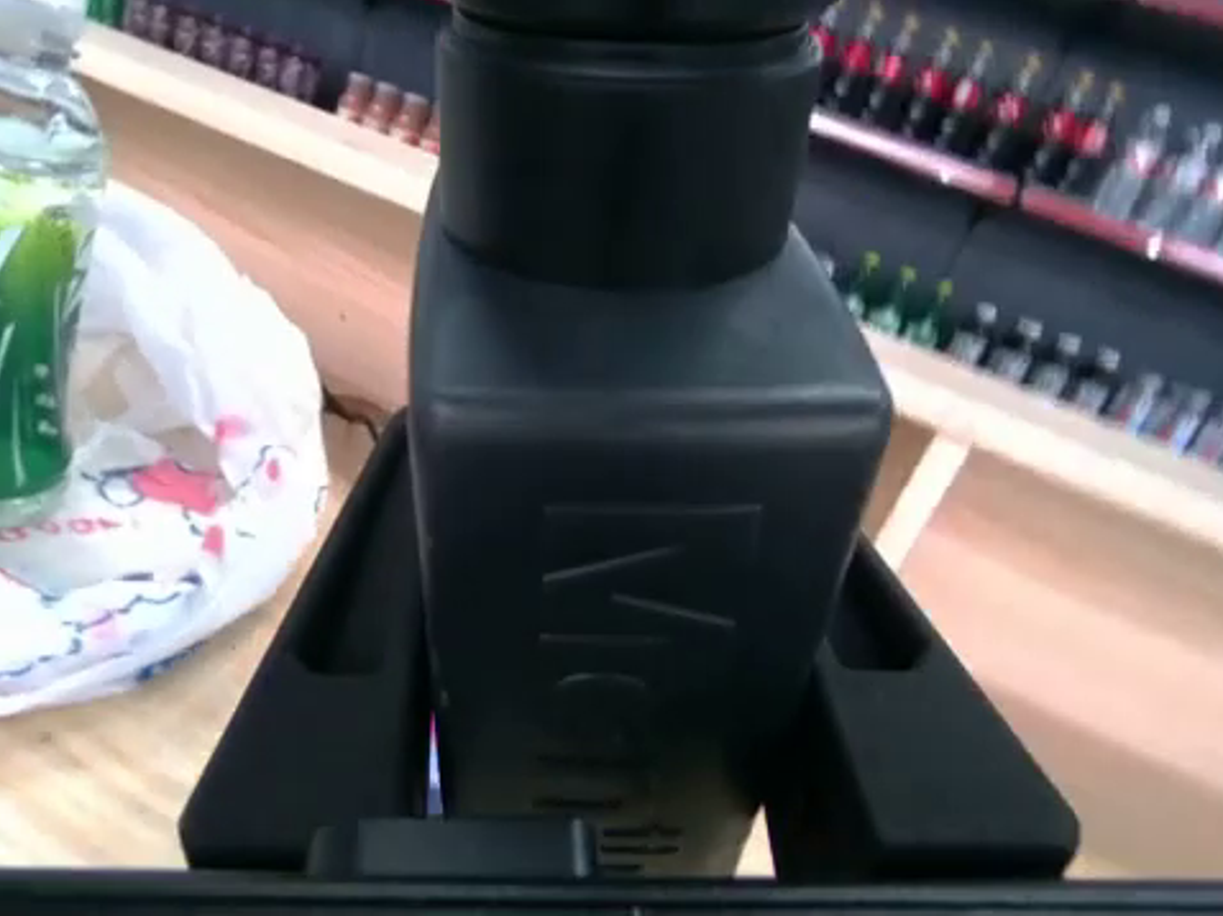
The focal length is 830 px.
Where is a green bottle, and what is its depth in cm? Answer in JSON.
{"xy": [935, 315], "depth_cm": 178.4}
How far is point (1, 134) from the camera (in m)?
0.291
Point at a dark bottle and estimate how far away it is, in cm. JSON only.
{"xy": [968, 98], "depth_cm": 181.0}
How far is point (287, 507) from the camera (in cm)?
38.7
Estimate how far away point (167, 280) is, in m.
0.443
